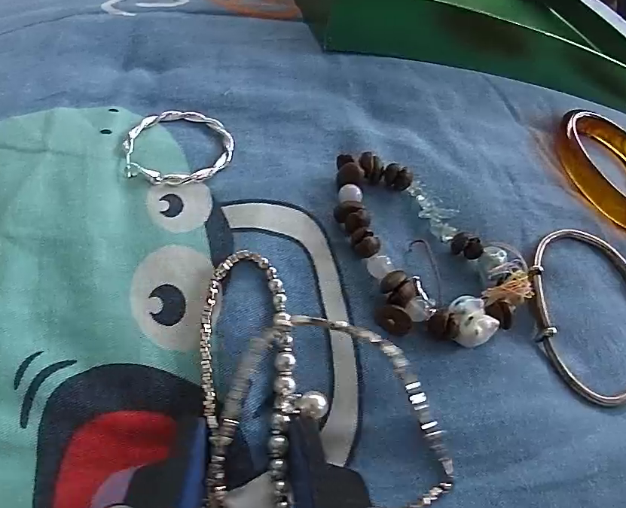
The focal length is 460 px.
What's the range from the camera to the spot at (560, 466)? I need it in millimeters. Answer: It's about 117 millimeters away.
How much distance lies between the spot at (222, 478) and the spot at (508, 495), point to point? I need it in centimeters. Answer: Around 8.0 centimeters, point to point.
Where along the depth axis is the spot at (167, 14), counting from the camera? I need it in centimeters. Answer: Maybe 21.2 centimeters.
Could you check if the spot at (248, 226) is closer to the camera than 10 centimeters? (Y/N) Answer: N
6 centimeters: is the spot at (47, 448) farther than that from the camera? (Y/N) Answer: Y
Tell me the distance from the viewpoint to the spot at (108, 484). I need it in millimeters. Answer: Maybe 94 millimeters.
